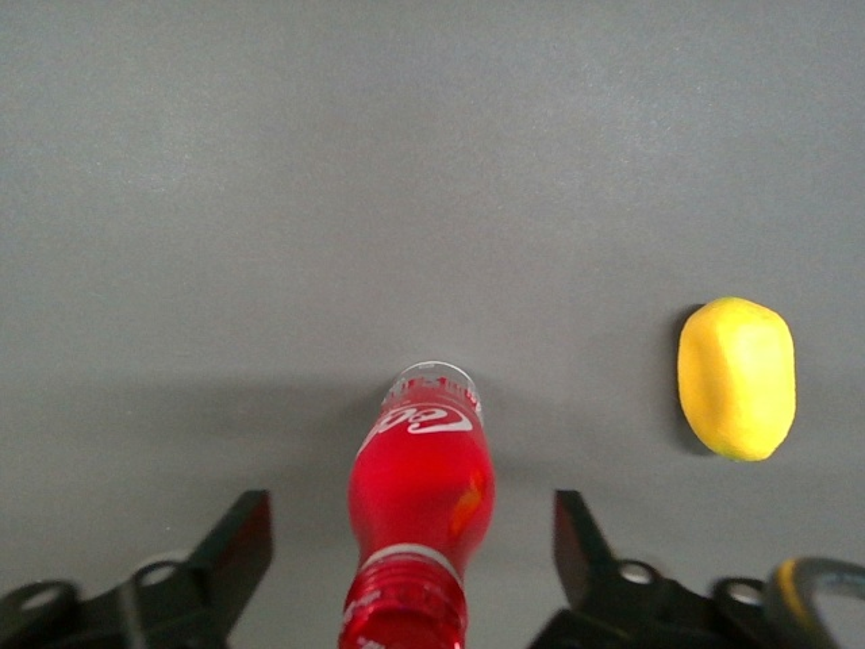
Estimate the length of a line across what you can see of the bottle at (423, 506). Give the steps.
Real span ≈ 4.3 cm
Edges: (349, 502), (491, 511)
Span in pixels = sqrt((491 - 349)^2 + (511 - 502)^2) = 142 px
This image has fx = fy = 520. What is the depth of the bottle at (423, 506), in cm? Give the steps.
Depth = focal length * real span / span in pixels = 520 * 4.3 / 142 = 15.7 cm
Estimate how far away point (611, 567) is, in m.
0.100
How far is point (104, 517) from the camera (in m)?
0.299
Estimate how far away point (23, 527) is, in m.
0.300
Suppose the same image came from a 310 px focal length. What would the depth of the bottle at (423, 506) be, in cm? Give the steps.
Depth = focal length * real span / span in pixels = 310 * 4.3 / 142 = 9.4 cm
